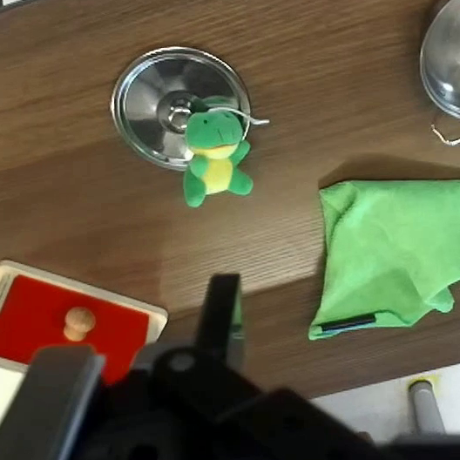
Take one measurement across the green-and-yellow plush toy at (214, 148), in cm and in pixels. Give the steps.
True size: about 5.8 cm
Endpoints: (212, 108), (218, 192)
Size in the image = sqrt((218 - 212)^2 + (192 - 108)^2) = 84 px
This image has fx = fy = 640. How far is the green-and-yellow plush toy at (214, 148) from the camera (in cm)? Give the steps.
Distance from the camera = focal length * true size / size in the image = 640 * 5.8 / 84 = 44.2 cm
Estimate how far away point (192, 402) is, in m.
0.100
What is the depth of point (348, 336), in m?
0.598
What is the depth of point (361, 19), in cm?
42.1
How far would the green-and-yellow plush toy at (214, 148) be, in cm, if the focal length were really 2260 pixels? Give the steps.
Distance from the camera = focal length * true size / size in the image = 2260 * 5.8 / 84 = 156.0 cm
